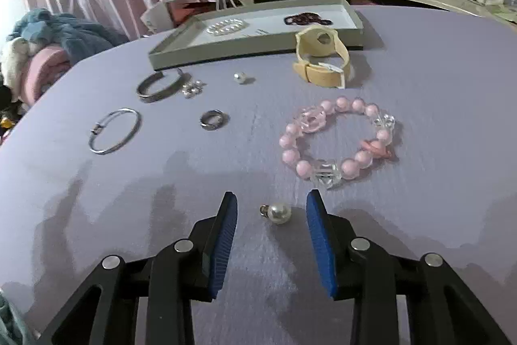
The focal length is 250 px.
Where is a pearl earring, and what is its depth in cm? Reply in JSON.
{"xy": [279, 213], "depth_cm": 13.6}
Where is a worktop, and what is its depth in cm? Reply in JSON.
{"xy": [454, 99], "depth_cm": 19.1}
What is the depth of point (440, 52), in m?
0.261
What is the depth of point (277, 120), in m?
0.204
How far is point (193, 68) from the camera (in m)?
0.310
